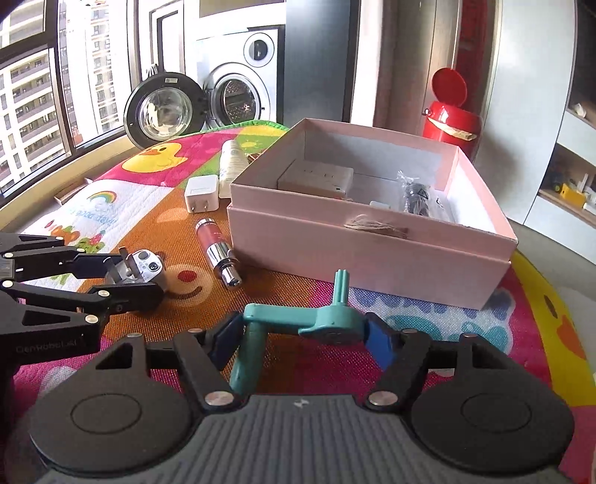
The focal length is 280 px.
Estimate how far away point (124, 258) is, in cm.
17.3
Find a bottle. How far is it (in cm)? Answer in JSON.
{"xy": [216, 249], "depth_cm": 19.5}
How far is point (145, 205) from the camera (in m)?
0.277
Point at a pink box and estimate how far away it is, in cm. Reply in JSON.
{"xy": [454, 263], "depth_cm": 15.9}
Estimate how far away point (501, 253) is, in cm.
14.6
